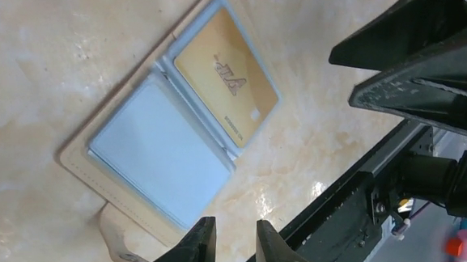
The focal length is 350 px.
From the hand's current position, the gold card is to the left.
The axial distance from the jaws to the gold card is 13.1 centimeters.
